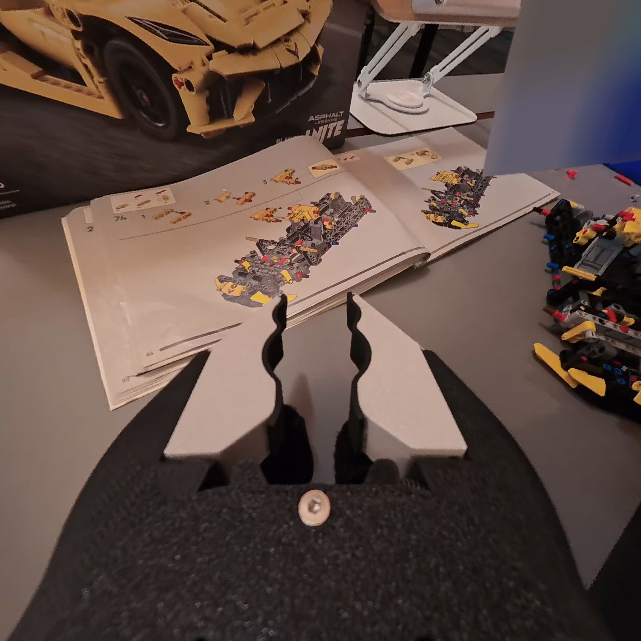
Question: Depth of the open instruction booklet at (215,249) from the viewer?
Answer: 234 mm

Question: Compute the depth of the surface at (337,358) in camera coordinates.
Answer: 198 mm

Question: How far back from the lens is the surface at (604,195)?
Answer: 375 mm

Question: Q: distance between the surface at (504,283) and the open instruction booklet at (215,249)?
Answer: 272 mm

